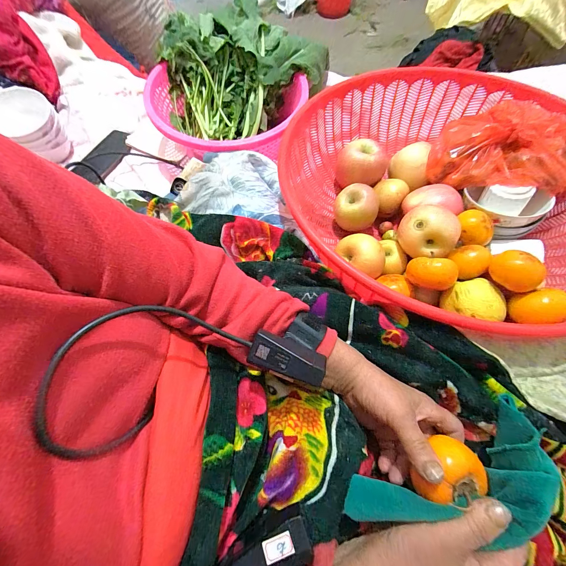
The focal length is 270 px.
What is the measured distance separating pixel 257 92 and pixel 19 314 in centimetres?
56.5

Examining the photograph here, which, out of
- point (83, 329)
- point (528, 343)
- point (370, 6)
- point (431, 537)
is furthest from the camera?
point (370, 6)

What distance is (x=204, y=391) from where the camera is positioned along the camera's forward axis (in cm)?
25.7

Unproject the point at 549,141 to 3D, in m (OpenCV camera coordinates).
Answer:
(0.443, -0.236, 0.449)

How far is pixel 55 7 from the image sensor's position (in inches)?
30.45

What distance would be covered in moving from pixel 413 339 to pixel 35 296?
12.62 inches

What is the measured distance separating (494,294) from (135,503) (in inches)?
16.92

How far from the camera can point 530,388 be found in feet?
0.96

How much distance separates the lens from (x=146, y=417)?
0.736ft

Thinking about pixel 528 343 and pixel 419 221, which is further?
pixel 419 221

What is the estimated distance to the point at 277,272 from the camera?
1.159 ft

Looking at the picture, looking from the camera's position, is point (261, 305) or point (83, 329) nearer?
point (83, 329)

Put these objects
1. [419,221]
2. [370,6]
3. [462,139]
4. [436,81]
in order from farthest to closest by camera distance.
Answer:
[370,6] > [436,81] > [462,139] > [419,221]

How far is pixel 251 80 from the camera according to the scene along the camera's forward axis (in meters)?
0.55

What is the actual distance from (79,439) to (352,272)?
275mm

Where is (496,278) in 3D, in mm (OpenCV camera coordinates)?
(275, -6, 349)

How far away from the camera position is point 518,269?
1.096 ft

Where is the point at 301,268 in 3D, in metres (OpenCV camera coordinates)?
(0.025, -0.019, 0.357)

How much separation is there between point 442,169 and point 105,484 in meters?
0.61

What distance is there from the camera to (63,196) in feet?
0.58

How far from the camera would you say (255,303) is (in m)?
0.28

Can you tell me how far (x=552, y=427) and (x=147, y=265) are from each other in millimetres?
416

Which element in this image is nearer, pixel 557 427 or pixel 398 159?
pixel 557 427
